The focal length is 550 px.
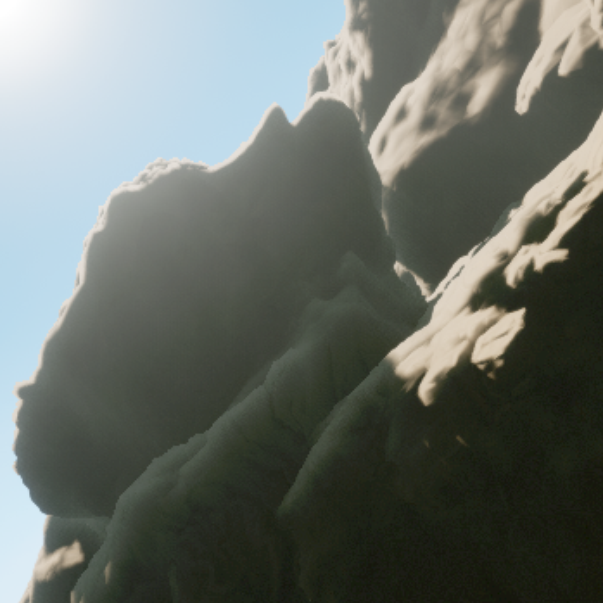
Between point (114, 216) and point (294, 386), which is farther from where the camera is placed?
point (114, 216)

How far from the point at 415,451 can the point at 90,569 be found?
20.9 meters

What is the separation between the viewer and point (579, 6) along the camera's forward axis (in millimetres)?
69594

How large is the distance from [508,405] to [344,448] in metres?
6.86

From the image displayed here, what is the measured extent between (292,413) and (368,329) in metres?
8.67

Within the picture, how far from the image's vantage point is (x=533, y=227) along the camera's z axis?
23.2 meters

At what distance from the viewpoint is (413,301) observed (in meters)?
44.3

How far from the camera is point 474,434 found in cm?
2024

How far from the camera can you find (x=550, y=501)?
18401 millimetres

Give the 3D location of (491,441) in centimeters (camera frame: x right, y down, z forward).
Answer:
(625, 486, 1968)

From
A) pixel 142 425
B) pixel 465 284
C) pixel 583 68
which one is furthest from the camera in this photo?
pixel 583 68

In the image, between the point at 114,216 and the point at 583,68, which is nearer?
the point at 114,216

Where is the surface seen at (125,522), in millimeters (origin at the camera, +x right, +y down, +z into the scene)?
(-9616, 12084, 27921)

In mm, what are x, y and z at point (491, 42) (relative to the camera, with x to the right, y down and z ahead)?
(23812, -33368, 81729)

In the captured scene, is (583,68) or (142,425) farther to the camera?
(583,68)

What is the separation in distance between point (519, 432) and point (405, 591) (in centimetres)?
812

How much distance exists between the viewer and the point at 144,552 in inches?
1050

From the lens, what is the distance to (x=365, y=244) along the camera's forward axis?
52.2m

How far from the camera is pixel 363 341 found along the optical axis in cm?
3752

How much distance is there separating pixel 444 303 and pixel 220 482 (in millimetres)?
13937

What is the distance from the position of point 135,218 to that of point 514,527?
3778 centimetres

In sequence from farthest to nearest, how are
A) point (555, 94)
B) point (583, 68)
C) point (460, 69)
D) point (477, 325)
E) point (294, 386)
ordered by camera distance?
1. point (460, 69)
2. point (555, 94)
3. point (583, 68)
4. point (294, 386)
5. point (477, 325)

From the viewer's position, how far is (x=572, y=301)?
71.0 ft
